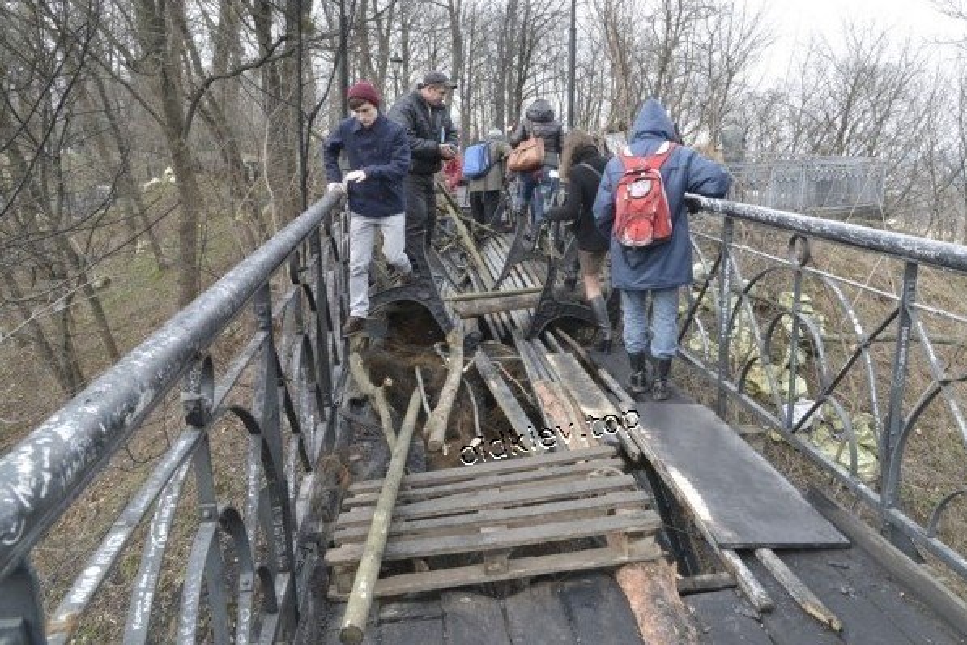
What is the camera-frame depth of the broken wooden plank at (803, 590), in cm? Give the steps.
Edges: (757, 548), (838, 632)
Real size parallel to the image plane ≈ 38.0 cm
Size in the image = √((838 − 757)² + (632 − 548)²) = 117 px
Focal length ≈ 700 px
Depth = focal length × real size / size in the image = 700 × 38.0 / 117 = 227.4 cm
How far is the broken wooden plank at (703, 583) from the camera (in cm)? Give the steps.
Edges: (677, 587), (735, 580)
Real size parallel to the image plane ≈ 19.8 cm
Size in the image = √((735 − 677)² + (587 − 580)²) = 58 px
Depth = focal length × real size / size in the image = 700 × 19.8 / 58 = 239.0 cm
